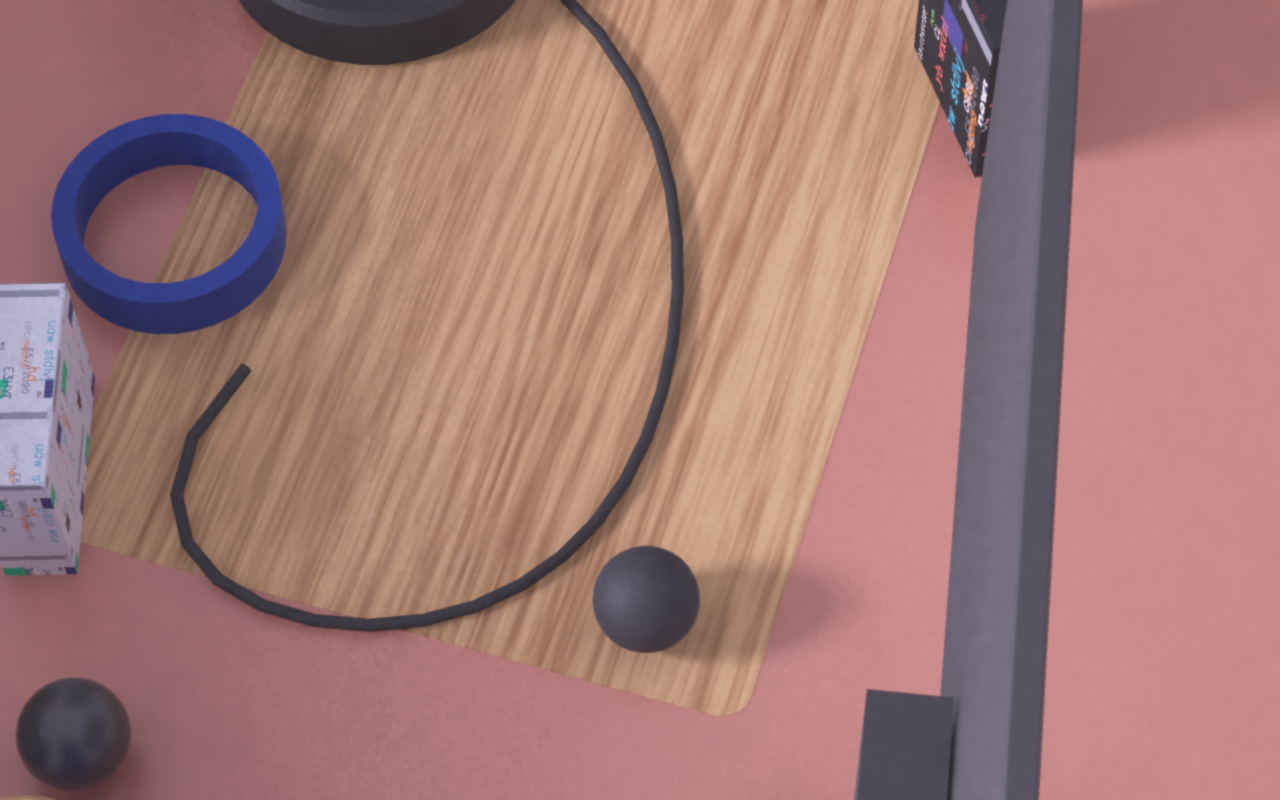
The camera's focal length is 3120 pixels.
the ball located at [73, 734] distance from viewpoint	1.15 metres
3D dist the surface at [1267, 622] to the ball located at [73, 734]	0.46 metres
the surface at [205, 398] distance to camera	1.27 metres
the surface at [132, 617] depth (from camera)	1.22 metres
direct distance the surface at [172, 226]–the surface at [290, 615]	0.20 metres
the surface at [290, 615] depth value	1.21 metres
